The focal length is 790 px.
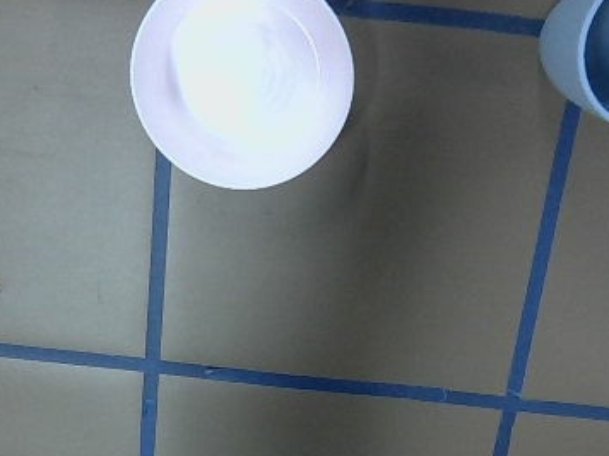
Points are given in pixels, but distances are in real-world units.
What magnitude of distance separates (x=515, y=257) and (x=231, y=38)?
0.718ft

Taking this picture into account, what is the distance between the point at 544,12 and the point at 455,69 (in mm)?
58

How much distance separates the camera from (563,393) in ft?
1.718

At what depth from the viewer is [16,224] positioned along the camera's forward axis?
0.495m

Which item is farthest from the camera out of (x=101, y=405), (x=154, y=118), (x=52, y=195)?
(x=101, y=405)

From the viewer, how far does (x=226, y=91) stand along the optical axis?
47.3 cm

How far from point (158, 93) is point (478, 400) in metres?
0.285

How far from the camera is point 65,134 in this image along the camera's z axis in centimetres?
48.1

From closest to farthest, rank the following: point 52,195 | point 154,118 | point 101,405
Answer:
point 154,118 < point 52,195 < point 101,405

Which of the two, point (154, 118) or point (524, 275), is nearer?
point (154, 118)

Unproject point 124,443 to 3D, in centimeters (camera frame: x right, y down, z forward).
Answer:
(-12.4, 14.8, 53.4)

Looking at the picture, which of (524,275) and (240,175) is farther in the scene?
(524,275)

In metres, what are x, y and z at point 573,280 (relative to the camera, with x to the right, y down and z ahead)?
(0.170, 0.034, 0.504)

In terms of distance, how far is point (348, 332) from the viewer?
0.513 m

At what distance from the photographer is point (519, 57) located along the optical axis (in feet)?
1.546

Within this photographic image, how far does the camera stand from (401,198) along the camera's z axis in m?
0.491

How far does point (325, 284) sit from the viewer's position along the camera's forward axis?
50.5 centimetres

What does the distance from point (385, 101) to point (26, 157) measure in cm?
22.0

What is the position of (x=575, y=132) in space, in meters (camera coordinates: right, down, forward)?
(0.161, -0.057, 0.482)

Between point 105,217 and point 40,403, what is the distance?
0.461 ft

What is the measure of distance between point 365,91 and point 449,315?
152 millimetres

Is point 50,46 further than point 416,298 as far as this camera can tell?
No

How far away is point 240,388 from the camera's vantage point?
52.4cm
